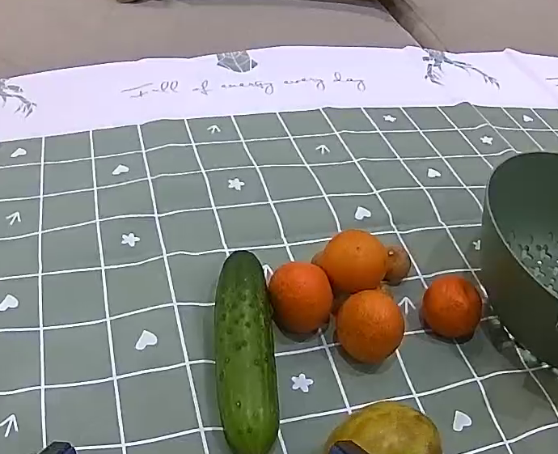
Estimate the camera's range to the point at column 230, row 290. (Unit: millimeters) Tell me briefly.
Looking through the camera, the point at column 230, row 290 is about 386 mm away.

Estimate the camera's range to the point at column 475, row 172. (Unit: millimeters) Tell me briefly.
Looking through the camera, the point at column 475, row 172 is about 572 mm away.

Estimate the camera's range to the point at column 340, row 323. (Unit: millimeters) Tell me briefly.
Looking through the camera, the point at column 340, row 323 is about 383 mm away.

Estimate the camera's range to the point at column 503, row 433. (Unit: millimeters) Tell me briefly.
Looking through the camera, the point at column 503, row 433 is about 357 mm away.

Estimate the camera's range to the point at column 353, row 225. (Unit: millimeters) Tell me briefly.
Looking through the camera, the point at column 353, row 225 is about 490 mm away.

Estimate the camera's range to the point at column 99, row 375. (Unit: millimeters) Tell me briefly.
Looking through the camera, the point at column 99, row 375 is about 362 mm away.

